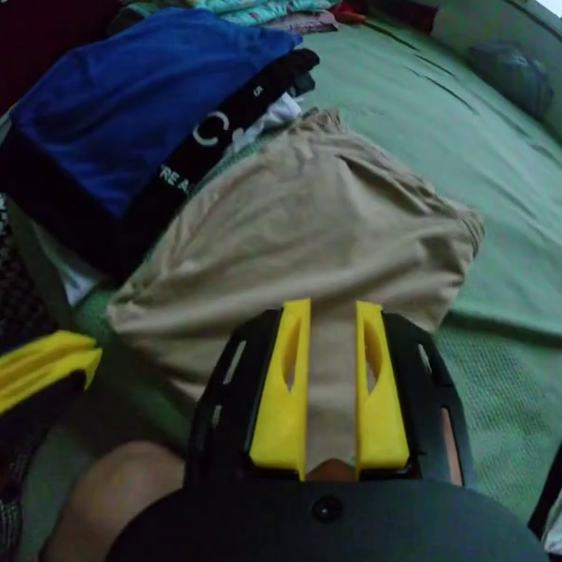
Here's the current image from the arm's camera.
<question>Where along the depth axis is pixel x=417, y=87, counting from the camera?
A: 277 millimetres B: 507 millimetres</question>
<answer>B</answer>
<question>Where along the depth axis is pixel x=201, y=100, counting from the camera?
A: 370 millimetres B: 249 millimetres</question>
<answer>B</answer>
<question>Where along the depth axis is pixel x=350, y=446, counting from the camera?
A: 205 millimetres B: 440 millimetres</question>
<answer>A</answer>
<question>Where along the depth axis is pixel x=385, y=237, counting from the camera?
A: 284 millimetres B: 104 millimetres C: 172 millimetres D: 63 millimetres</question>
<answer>A</answer>
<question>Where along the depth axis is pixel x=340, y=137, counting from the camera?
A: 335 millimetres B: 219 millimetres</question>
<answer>A</answer>
